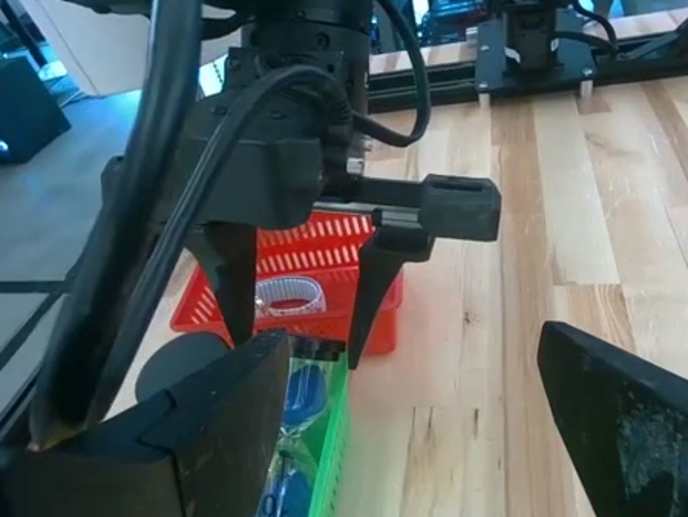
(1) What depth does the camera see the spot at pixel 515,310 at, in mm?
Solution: 333 mm
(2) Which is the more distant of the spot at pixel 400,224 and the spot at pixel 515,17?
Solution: the spot at pixel 515,17
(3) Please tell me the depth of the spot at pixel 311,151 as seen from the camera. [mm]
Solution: 153 mm
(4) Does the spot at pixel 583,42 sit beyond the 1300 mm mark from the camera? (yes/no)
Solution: no
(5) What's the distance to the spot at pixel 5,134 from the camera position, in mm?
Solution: 3057 mm
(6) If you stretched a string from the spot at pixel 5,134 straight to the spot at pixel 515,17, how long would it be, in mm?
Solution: 3400 mm
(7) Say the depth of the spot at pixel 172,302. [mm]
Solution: 433 mm
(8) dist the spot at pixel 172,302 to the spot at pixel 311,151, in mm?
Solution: 319 mm
